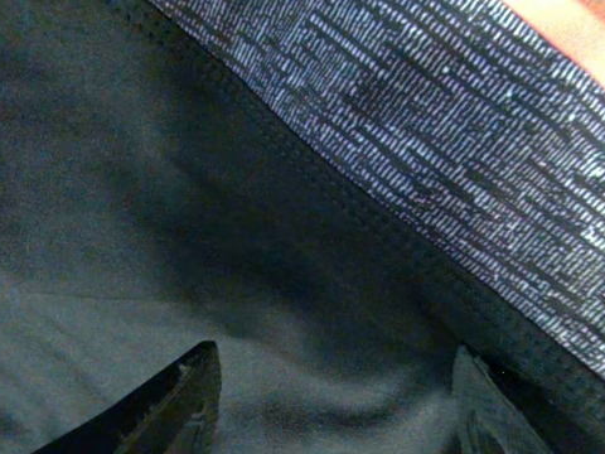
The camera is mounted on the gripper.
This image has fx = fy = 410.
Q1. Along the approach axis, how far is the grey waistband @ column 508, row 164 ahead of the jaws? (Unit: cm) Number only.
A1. 0.8

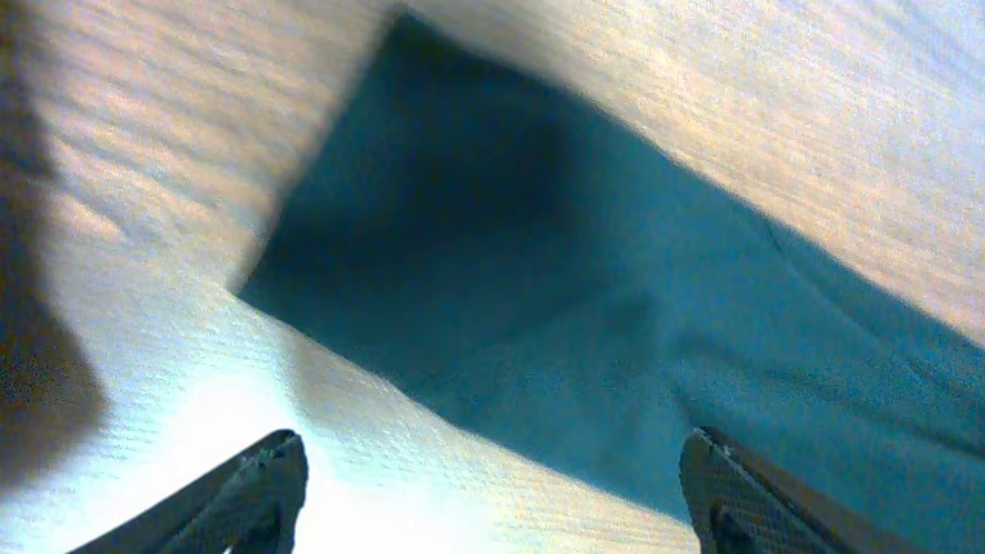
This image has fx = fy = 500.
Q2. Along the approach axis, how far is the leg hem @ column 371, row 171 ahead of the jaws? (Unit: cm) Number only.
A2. 11.1

